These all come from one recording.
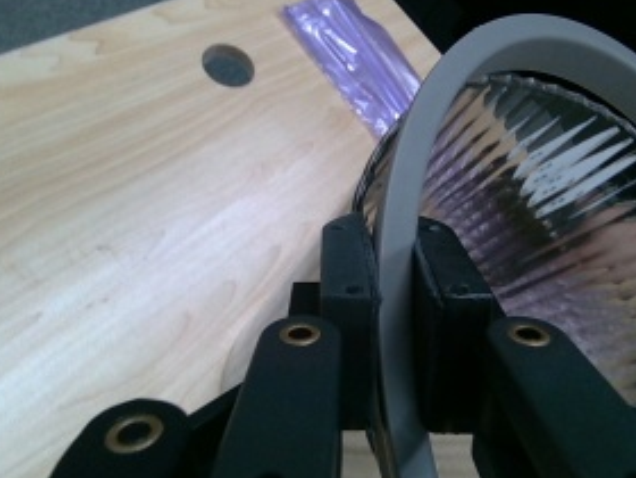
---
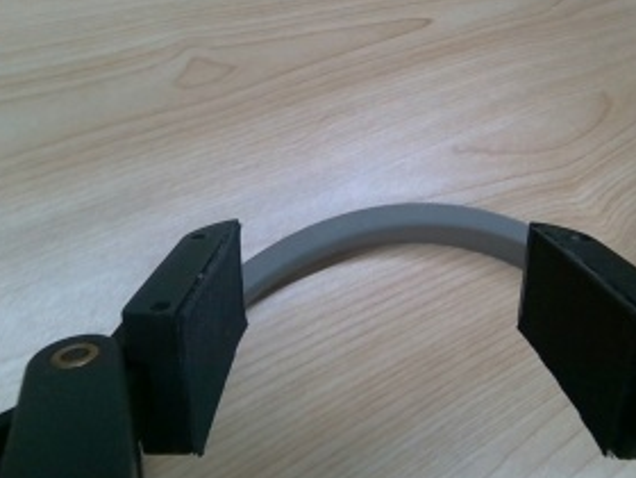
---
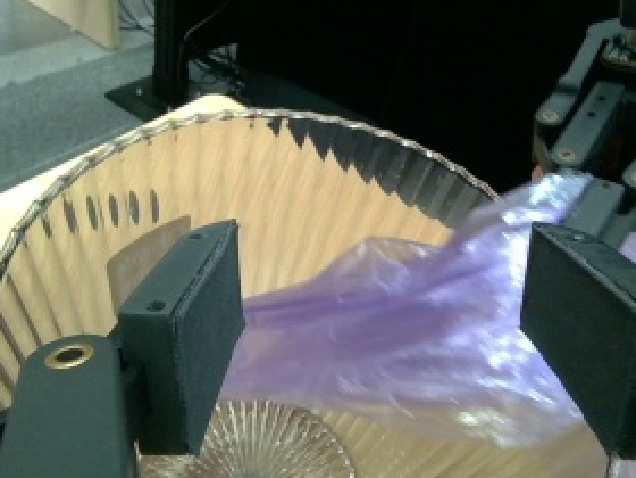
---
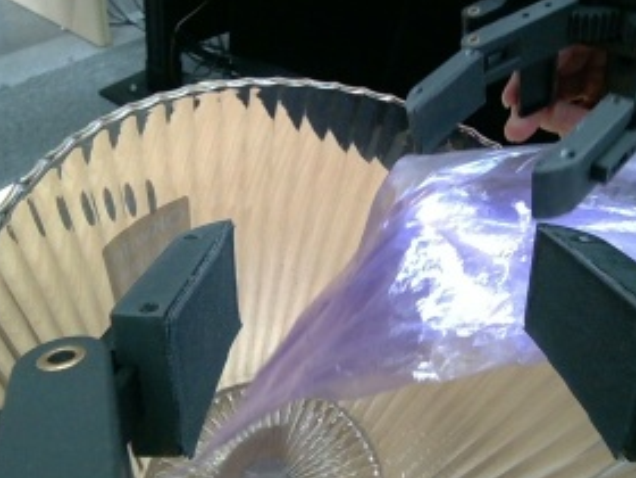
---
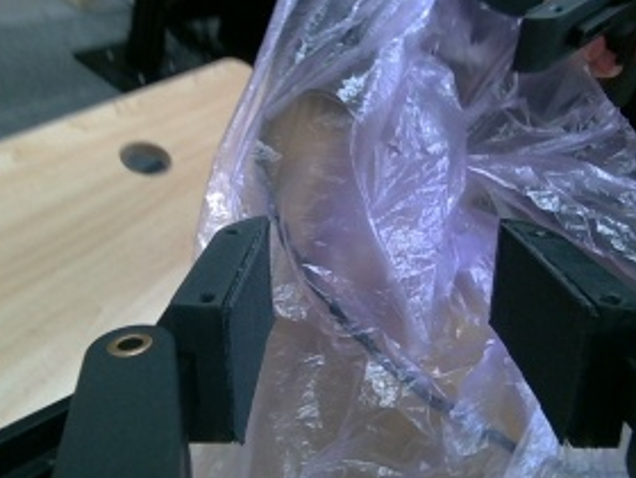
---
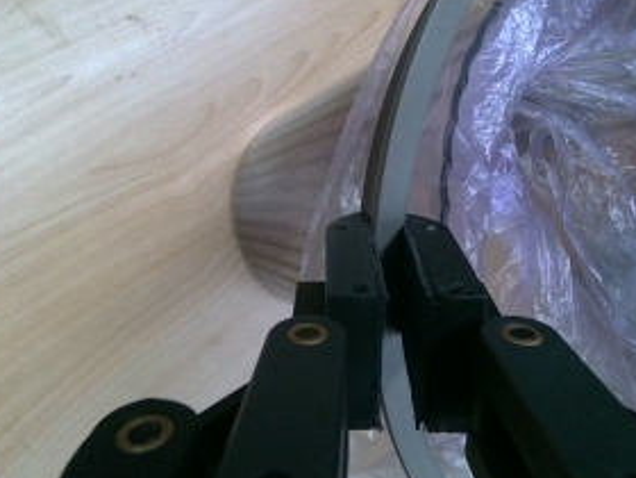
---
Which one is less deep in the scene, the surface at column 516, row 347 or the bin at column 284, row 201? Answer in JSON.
{"estimate": "surface at column 516, row 347"}
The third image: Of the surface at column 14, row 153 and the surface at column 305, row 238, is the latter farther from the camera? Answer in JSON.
{"estimate": false}
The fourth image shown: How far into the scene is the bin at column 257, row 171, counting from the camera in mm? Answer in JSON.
{"estimate_mm": 242}
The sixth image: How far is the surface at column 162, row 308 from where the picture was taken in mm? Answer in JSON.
{"estimate_mm": 358}
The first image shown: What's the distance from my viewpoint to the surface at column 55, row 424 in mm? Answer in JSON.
{"estimate_mm": 311}
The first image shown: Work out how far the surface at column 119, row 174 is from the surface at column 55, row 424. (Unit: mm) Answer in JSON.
{"estimate_mm": 180}
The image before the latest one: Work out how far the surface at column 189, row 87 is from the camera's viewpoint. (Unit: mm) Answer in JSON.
{"estimate_mm": 603}
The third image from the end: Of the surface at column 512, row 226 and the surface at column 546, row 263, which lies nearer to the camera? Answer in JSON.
{"estimate": "surface at column 546, row 263"}
